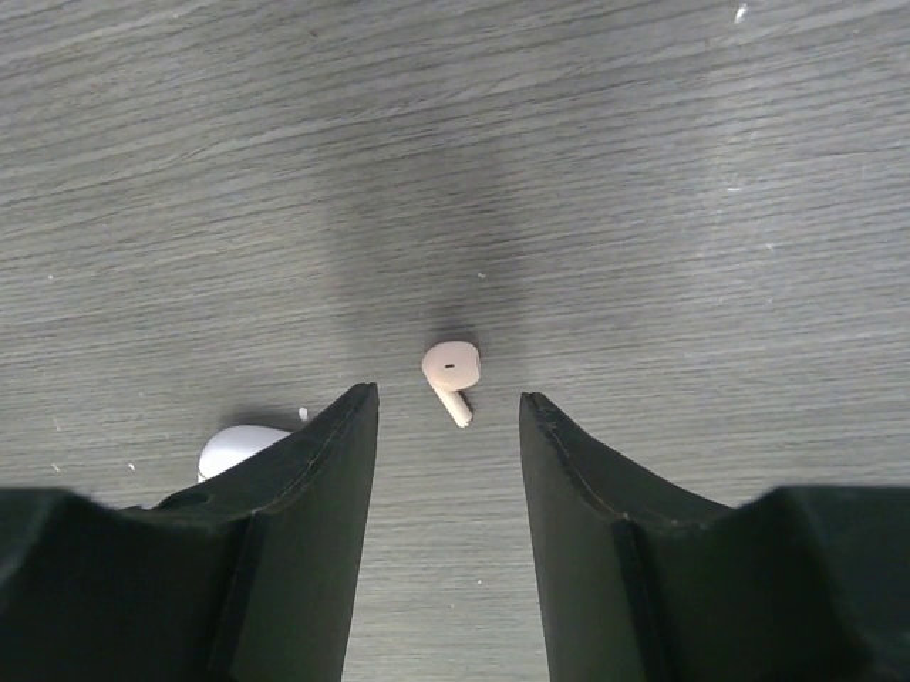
Q: fingertips—the white earbud at x=450, y=363 distance?
A: ~2.1 cm
